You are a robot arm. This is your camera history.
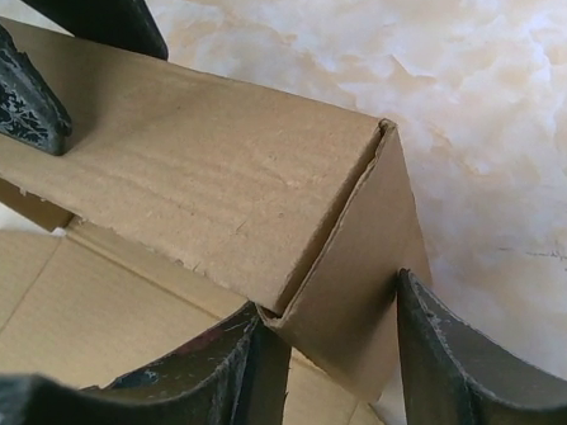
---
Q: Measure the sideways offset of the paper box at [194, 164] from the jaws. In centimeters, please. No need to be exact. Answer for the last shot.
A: left by 4cm
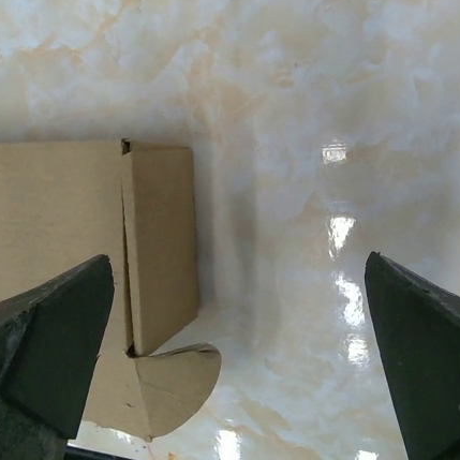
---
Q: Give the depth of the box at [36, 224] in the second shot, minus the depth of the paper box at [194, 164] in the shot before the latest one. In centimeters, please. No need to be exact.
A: 7cm
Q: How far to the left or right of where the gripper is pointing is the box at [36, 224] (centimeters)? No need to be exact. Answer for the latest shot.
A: left by 9cm
